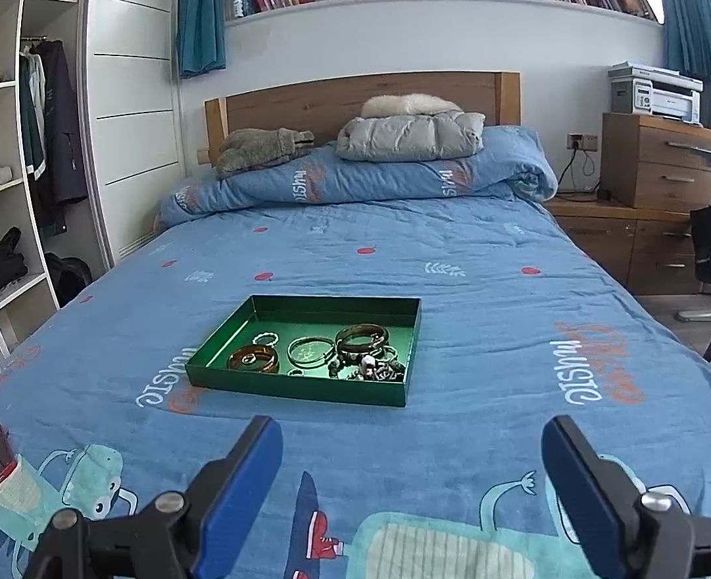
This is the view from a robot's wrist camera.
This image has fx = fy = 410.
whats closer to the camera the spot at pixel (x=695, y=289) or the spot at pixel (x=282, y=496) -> the spot at pixel (x=282, y=496)
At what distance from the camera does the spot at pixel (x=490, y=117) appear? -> 1.69 metres
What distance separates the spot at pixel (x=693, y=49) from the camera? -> 1.22 metres
